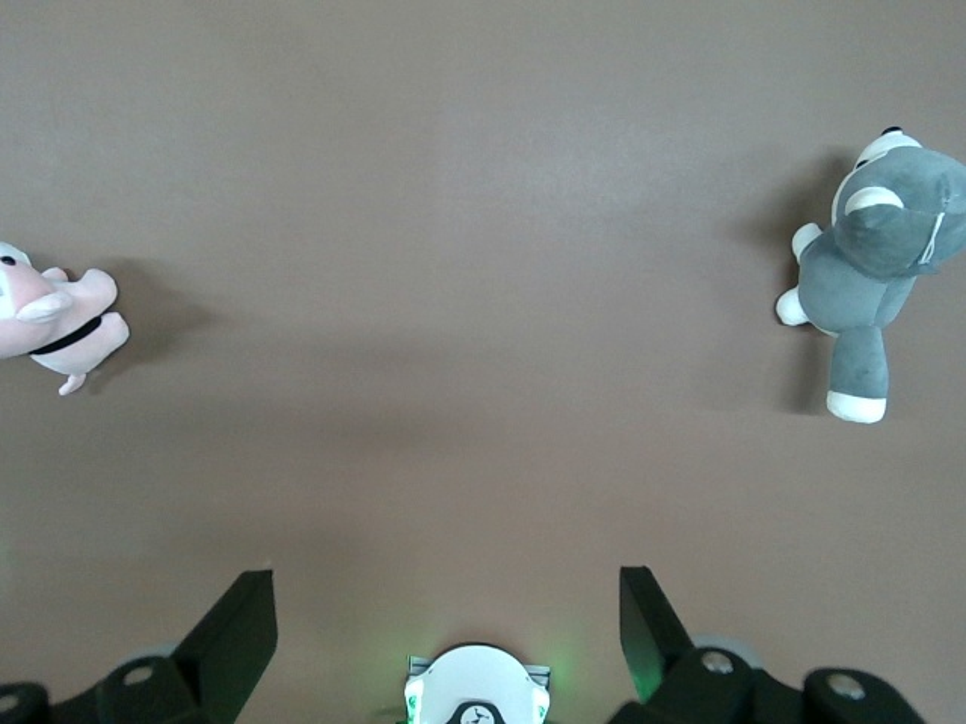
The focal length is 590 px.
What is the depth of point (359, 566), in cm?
73.1
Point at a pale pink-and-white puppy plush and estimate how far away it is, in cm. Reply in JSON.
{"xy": [53, 320], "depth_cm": 56.6}
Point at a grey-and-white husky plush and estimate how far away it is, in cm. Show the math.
Pixel: (868, 257)
Edges: (793, 237), (909, 292)
Size in the image = √((909 - 793)² + (292 - 237)²) = 128 px
Real size ≈ 12.4 cm
Depth = focal length × real size / size in the image = 590 × 12.4 / 128 = 57.2 cm
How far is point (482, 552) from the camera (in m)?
0.72
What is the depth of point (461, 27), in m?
0.60
